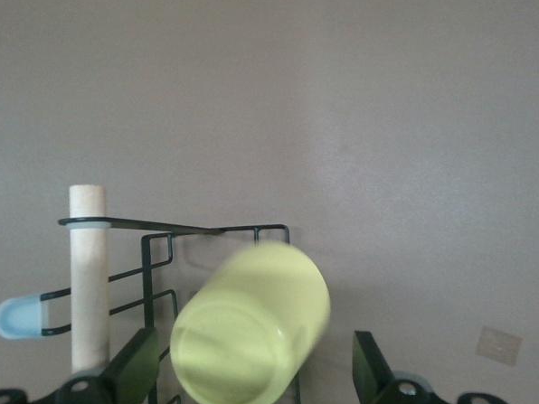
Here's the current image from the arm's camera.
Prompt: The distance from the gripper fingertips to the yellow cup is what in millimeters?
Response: About 41 millimetres straight-line.

